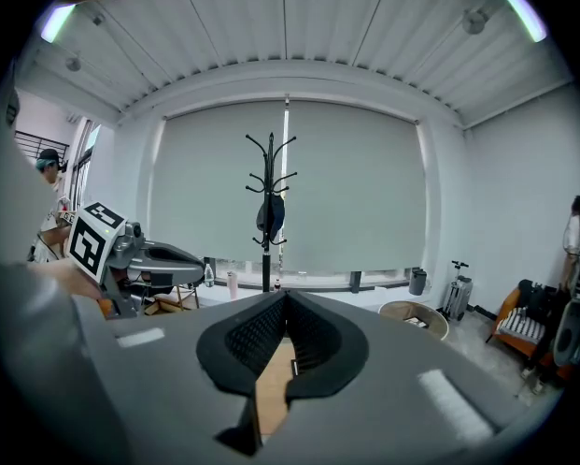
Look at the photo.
Comparing the spot at pixel (275, 219) with the spot at pixel (269, 106), the object at greater depth is the spot at pixel (269, 106).
Seen from the camera, the spot at pixel (245, 130) lies at a depth of 129 cm.
The distance of the spot at pixel (224, 282) from the spot at pixel (275, 219) is about 123 cm.
The real-world distance between the spot at pixel (421, 249) and the spot at pixel (354, 152) is approximately 144 cm.
From the viewpoint of this photo, the spot at pixel (224, 282) is 156 cm away.
The camera is separated from the spot at pixel (406, 219) by 136 cm.
In this image, the depth of the spot at pixel (354, 152) is roughly 130 cm.
